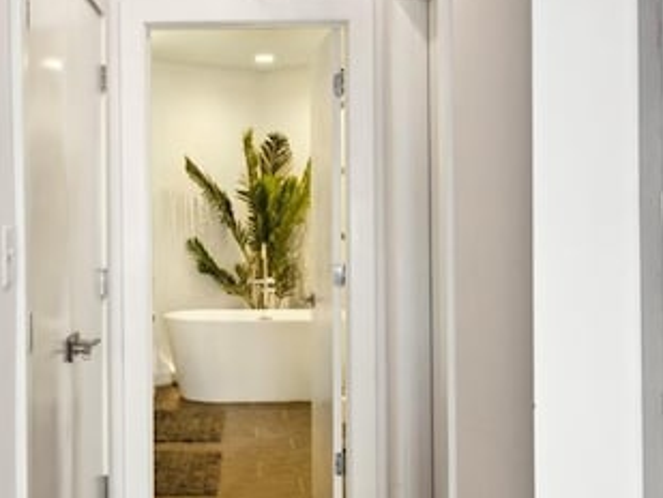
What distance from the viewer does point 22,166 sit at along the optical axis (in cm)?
200

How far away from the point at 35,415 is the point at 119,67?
156cm

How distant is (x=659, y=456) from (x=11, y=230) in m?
1.24

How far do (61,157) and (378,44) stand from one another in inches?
51.7

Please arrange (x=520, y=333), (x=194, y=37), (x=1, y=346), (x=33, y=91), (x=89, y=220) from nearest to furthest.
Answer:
(x=520, y=333), (x=1, y=346), (x=33, y=91), (x=89, y=220), (x=194, y=37)

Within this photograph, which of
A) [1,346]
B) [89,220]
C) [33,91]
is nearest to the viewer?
[1,346]

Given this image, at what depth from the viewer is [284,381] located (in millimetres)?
6937

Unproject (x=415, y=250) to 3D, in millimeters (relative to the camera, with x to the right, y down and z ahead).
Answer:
(256, 5, 3294)

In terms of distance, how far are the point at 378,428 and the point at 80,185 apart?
4.28 feet

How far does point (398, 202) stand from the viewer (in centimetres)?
329

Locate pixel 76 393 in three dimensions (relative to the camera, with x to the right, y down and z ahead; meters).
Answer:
(-0.70, 0.40, 2.80)

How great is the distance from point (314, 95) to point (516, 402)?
2812 mm

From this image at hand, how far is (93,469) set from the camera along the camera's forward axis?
308 cm

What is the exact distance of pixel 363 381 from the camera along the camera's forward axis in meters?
3.49

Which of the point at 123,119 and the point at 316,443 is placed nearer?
the point at 123,119

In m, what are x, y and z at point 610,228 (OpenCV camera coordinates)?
(0.33, -0.02, 1.31)

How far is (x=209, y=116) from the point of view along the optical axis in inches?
300

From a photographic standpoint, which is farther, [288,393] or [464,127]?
[288,393]

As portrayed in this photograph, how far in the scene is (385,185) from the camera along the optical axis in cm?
346

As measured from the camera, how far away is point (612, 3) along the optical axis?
1.31m

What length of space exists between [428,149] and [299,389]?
392 centimetres

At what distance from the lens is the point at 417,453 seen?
10.6 feet

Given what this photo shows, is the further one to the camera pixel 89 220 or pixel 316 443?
pixel 316 443
